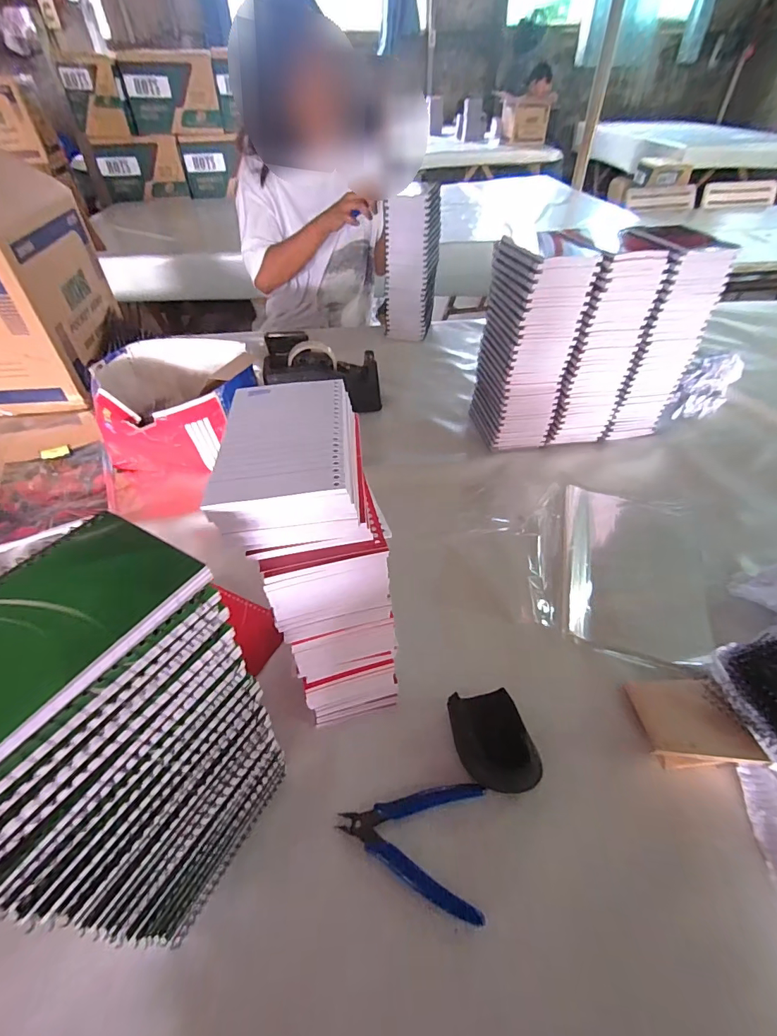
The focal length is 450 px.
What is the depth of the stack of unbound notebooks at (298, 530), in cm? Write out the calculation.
Opposite edges: (257, 386), (350, 715)
Physical size parallel to the image plane ≈ 28.3 cm
Apparent size = √((350 - 257)² + (715 - 386)²) = 342 px
Distance from the camera = focal length × physical size / apparent size = 450 × 28.3 / 342 = 37.2 cm
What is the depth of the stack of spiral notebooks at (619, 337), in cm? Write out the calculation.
Opposite edges: (487, 297), (721, 297)
Physical size parallel to the image plane ≈ 35.3 cm
Apparent size = 721 - 487 = 234 px
Distance from the camera = focal length × physical size / apparent size = 450 × 35.3 / 234 = 67.9 cm
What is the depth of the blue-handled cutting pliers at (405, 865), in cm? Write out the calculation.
Opposite edges: (339, 815), (484, 925)
Physical size parallel to the image plane ≈ 14.9 cm
Apparent size = √((484 - 339)² + (925 - 815)²) = 182 px
Distance from the camera = focal length × physical size / apparent size = 450 × 14.9 / 182 = 36.8 cm
